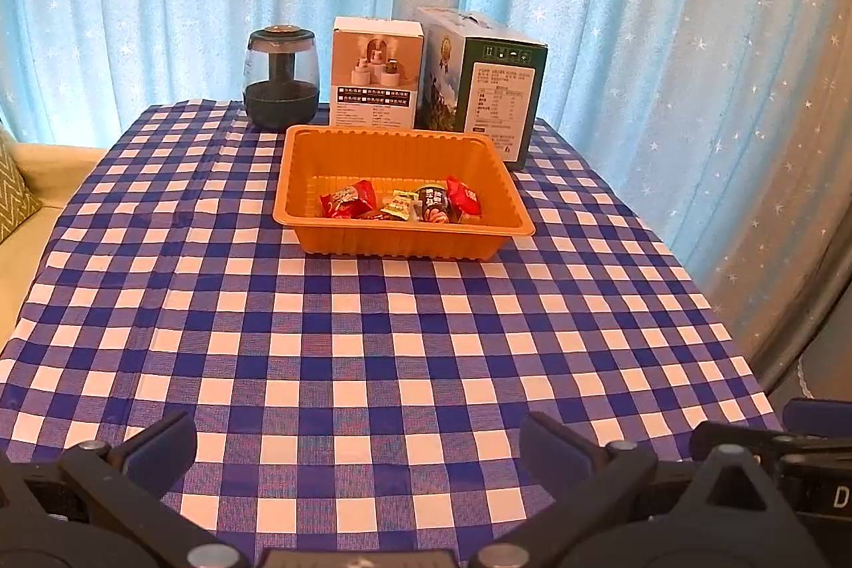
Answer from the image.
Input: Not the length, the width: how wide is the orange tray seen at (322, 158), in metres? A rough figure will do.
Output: around 0.27 m
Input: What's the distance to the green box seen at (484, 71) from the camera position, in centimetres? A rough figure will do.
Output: around 61 cm
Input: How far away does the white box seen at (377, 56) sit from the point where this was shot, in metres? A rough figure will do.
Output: around 0.67 m
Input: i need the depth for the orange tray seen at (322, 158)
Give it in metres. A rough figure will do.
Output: around 0.64 m
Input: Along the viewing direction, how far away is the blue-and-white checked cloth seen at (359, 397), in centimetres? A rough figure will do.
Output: around 41 cm
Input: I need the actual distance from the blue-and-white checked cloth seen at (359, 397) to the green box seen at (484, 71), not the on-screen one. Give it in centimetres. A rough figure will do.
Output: around 48 cm
